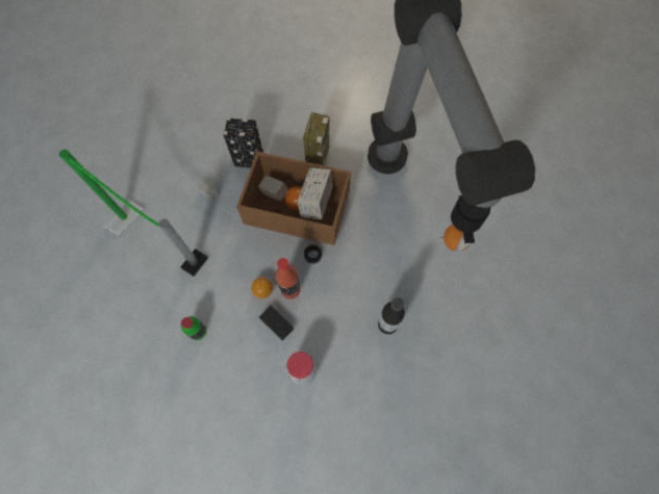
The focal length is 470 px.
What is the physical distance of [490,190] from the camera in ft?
2.818

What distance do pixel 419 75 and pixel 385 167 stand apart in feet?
1.426

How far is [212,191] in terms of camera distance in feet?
4.936

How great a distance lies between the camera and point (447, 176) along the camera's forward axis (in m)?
1.565

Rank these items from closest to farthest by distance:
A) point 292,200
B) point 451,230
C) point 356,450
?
point 451,230
point 356,450
point 292,200

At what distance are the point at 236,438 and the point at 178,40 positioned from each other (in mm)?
1449

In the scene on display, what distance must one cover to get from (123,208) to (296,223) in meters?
0.579

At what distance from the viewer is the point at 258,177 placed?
4.984 ft

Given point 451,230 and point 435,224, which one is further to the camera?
point 435,224

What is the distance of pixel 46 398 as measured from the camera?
130.8cm

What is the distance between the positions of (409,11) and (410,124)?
0.469 m

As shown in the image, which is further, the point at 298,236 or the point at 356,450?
the point at 298,236

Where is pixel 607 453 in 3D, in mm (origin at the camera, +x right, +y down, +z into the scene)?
(732, 545, 1244)

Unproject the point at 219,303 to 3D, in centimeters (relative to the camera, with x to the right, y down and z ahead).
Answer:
(-32.9, 16.7, 140.7)

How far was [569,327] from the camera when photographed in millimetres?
1371

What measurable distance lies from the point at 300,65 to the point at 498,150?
109.7 cm

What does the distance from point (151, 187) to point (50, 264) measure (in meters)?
0.385

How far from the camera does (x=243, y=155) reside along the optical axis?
4.967 feet

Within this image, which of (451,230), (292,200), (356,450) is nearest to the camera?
(451,230)

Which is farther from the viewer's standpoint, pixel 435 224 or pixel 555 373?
pixel 435 224

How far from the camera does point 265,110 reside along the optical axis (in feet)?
5.486

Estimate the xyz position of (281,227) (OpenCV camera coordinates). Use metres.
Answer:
(-0.147, -0.061, 1.448)

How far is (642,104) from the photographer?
1668 mm
